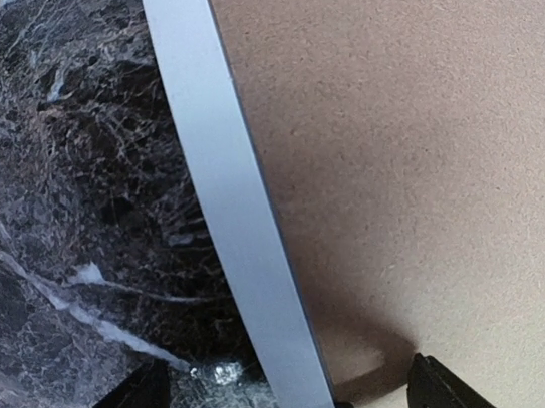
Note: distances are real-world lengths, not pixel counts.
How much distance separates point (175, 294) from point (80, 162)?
0.05 m

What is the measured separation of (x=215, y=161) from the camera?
0.281 ft

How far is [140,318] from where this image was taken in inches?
3.68

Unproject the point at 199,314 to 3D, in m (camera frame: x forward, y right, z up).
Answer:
(0.096, -0.021, -0.032)

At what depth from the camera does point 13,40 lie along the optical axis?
7.7 cm

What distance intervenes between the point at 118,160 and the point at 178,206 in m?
0.02

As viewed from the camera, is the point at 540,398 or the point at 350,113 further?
the point at 540,398

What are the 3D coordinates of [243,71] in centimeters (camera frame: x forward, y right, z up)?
(8.2, -0.7, 3.3)

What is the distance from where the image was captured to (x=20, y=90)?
0.262 feet

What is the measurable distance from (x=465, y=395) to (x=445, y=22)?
0.10m

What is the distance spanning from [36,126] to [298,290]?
88 mm

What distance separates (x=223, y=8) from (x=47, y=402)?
14.3 centimetres

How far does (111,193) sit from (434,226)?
0.09 meters

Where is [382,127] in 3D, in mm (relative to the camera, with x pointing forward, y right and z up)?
(85, 29, 20)

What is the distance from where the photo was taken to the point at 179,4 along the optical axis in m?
0.08

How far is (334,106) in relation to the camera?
0.276 feet

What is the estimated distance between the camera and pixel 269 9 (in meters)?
0.08

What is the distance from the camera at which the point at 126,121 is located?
86 mm

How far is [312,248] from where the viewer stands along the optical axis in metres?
0.09

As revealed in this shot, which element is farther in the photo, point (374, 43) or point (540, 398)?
point (540, 398)
